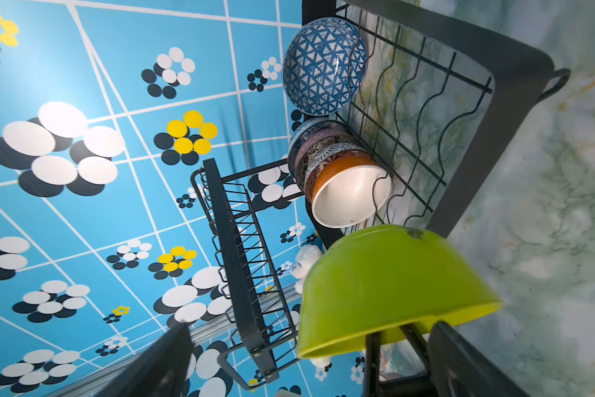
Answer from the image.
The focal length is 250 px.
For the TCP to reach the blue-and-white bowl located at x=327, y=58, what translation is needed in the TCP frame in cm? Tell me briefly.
The fingertips need to go 2.9 cm to the right, 8.9 cm up and 30.0 cm forward.
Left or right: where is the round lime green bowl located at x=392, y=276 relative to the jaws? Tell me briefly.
Pretty sure it's right.
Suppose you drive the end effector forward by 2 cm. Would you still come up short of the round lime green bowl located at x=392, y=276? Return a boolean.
true
